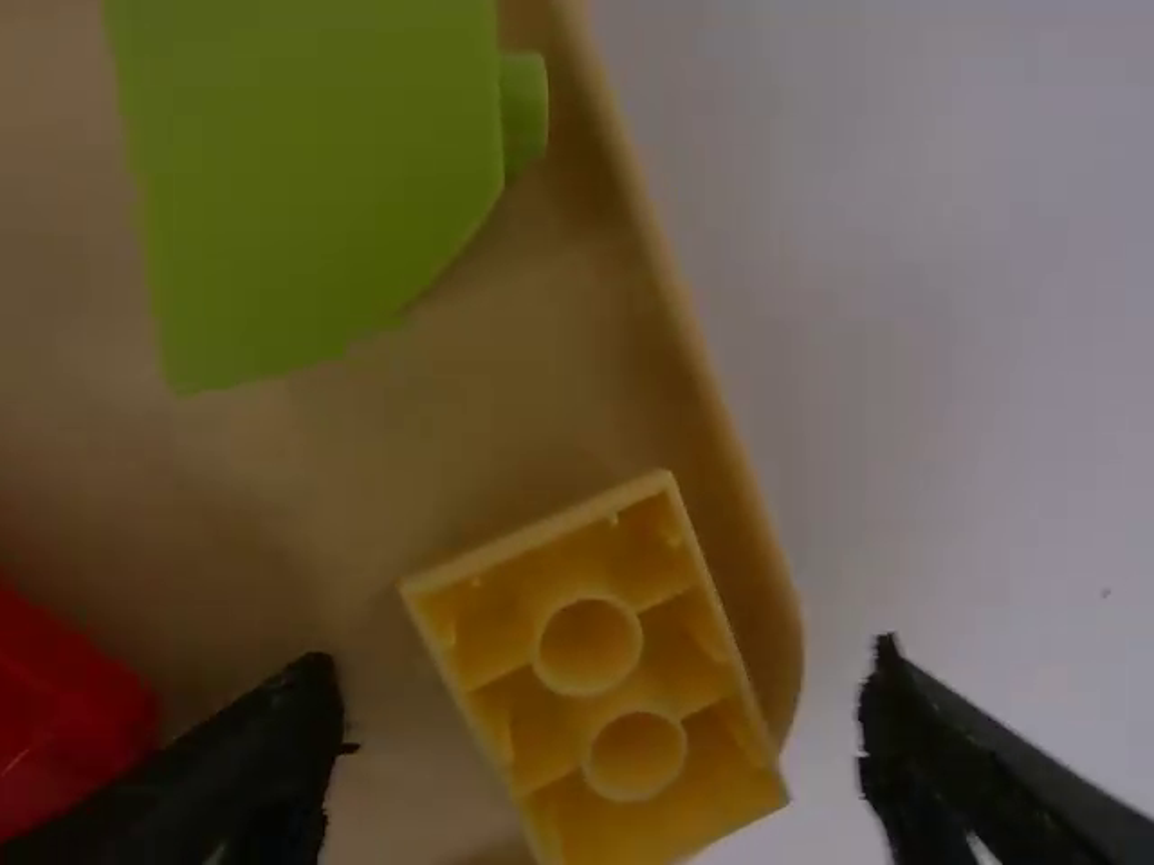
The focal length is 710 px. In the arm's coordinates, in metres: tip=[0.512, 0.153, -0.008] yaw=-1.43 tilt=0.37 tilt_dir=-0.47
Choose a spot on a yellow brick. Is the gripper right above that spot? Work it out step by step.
Yellow brick: at (635, 754)
Where the gripper would land: (596, 694)
Offset right in the picture ≈ 0.003 m
Offset up in the picture ≈ -0.003 m
Picture right, in the arm's axes = (cos(yaw), sin(yaw)) = (cos(-1.43), sin(-1.43)) = (0.140, -0.990)
Picture up, in the arm's axes = (-sin(yaw), cos(yaw)) = (0.990, 0.140)
Move = offset right * picture right + offset up * picture up = 0.003 * (0.140, -0.990) + (-0.003) * (0.990, 0.140) = (-0.003, -0.003) m
New position = tip + move = (0.512, 0.153) + (-0.003, -0.003) = (0.509, 0.150) m
Distance to move = sqrt((-0.003)^2 + (-0.003)^2) = 0.004 m
Lined up (within 0.02 m)? 0.004 < 0.02, so yes
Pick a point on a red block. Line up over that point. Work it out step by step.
Red block: at (64, 705)
Where the gripper would land: (596, 694)
Offset right in the picture ≈ -0.059 m
Offset up in the picture ≈ 0.010 m
Picture right, in the arm's axes = (cos(yaw), sin(yaw)) = (cos(-1.43), sin(-1.43)) = (0.140, -0.990)
Picture up, in the arm's axes = (-sin(yaw), cos(yaw)) = (0.990, 0.140)
Move = offset right * picture right + offset up * picture up = -0.059 * (0.140, -0.990) + 0.010 * (0.990, 0.140) = (0.002, 0.060) m
New position = tip + move = (0.512, 0.153) + (0.002, 0.060) = (0.514, 0.213) m
Distance to move = sqrt(0.002^2 + 0.060^2) = 0.060 m
Lined up to begin with (within 0.02 m)? 0.060 >= 0.02, so no
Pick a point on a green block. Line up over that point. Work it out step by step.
Green block: at (327, 181)
Where the gripper would land: (596, 694)
Offset right in the picture ≈ -0.028 m
Offset up in the picture ≈ 0.061 m
Picture right, in the arm's axes = (cos(yaw), sin(yaw)) = (cos(-1.43), sin(-1.43)) = (0.140, -0.990)
Picture up, in the arm's axes = (-sin(yaw), cos(yaw)) = (0.990, 0.140)
Move = offset right * picture right + offset up * picture up = -0.028 * (0.140, -0.990) + 0.061 * (0.990, 0.140) = (0.056, 0.036) m
New position = tip + move = (0.512, 0.153) + (0.056, 0.036) = (0.568, 0.189) m
Distance to move = sqrt(0.056^2 + 0.036^2) = 0.067 m
Lined up to begin with (within 0.02 m)? 0.067 >= 0.02, so no
